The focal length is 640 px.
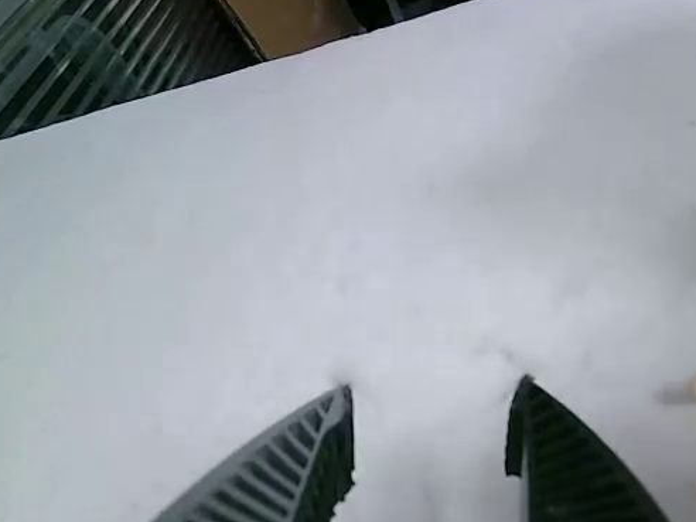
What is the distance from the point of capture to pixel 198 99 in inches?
17.23

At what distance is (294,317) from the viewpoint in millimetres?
270

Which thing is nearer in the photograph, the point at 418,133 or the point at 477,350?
the point at 477,350

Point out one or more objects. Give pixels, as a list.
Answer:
- dark slatted panel (65,37)

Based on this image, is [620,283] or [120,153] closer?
[620,283]

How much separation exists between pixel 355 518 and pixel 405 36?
279 millimetres

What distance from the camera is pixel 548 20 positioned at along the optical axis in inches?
12.96

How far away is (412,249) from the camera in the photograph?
0.266 m

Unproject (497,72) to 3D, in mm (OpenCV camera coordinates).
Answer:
(75, -94, 319)

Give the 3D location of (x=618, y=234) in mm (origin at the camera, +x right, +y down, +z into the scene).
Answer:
(98, -10, 226)

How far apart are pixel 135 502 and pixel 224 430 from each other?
0.137 feet

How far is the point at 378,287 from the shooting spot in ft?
0.854

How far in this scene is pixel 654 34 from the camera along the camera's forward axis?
0.286 meters

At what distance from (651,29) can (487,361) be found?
0.182 meters

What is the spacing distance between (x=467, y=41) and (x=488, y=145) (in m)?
0.091

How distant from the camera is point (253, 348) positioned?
10.60 inches

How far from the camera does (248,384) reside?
0.258 meters

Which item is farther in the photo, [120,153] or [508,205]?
[120,153]
